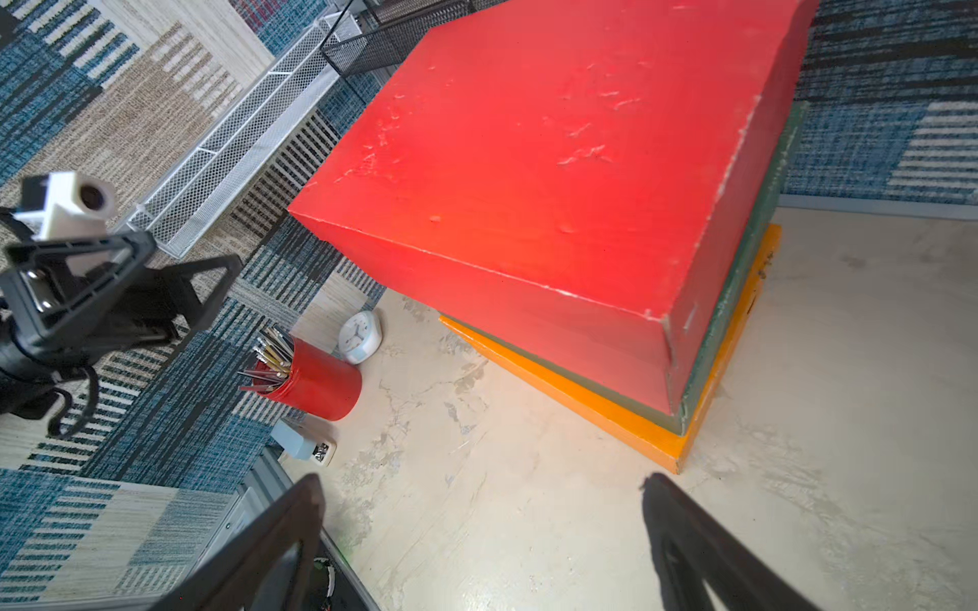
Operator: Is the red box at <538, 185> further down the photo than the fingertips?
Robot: No.
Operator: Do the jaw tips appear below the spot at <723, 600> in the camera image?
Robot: No.
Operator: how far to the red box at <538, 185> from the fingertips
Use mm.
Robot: Approximately 138 mm.
